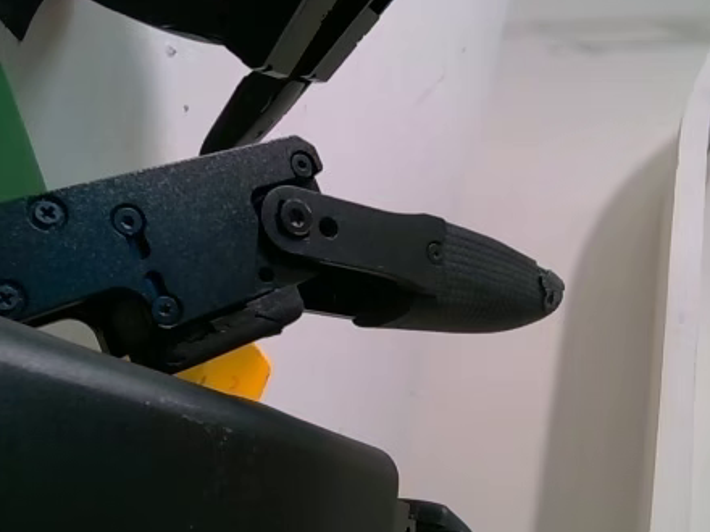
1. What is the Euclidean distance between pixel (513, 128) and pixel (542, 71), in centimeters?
approximately 9.4 cm
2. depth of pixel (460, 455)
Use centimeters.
approximately 60.5 cm
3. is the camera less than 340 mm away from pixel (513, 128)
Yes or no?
no
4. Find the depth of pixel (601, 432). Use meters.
approximately 0.579 m
